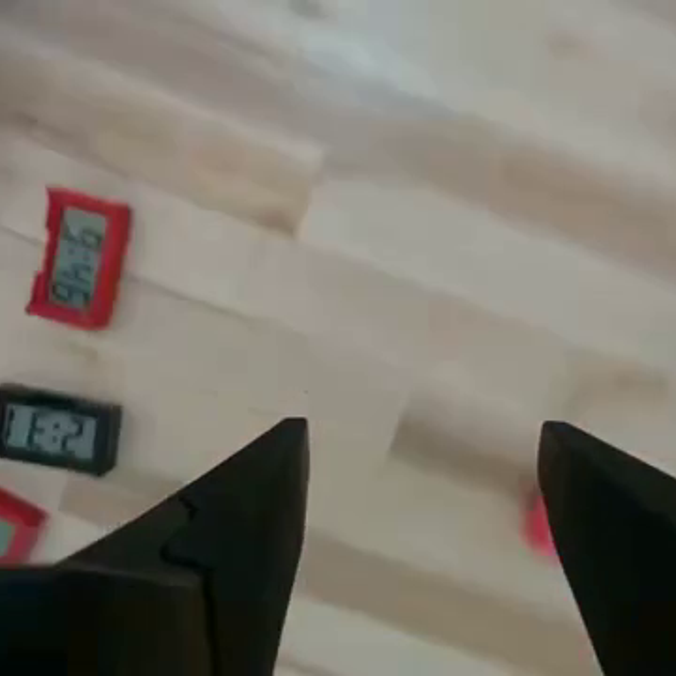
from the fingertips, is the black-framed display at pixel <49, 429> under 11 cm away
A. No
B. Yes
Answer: A
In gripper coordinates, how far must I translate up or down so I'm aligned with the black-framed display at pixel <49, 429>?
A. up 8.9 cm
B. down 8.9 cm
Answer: B
